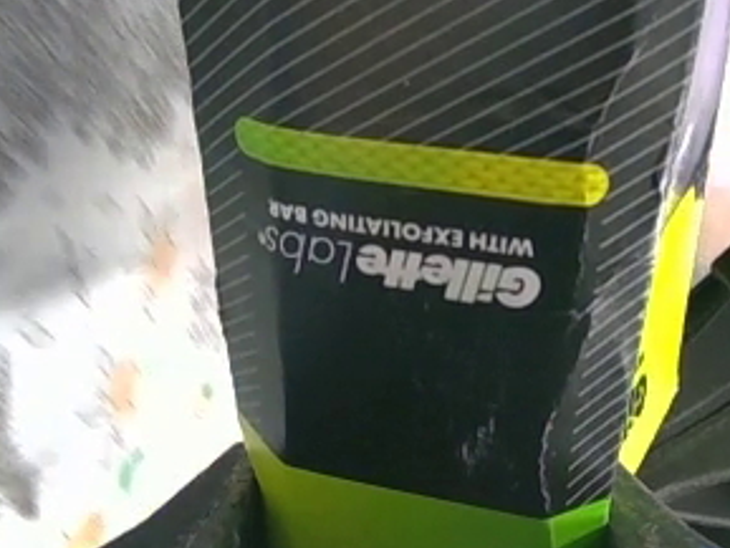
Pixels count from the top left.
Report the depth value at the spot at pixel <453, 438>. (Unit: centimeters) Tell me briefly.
Roughly 10.6 centimetres.

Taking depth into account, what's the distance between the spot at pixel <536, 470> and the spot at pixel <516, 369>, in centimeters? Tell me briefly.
1.3 centimetres

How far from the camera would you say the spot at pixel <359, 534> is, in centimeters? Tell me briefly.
11.7 centimetres from the camera.

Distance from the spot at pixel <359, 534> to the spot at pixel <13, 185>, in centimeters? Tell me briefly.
Close to 13.0 centimetres.

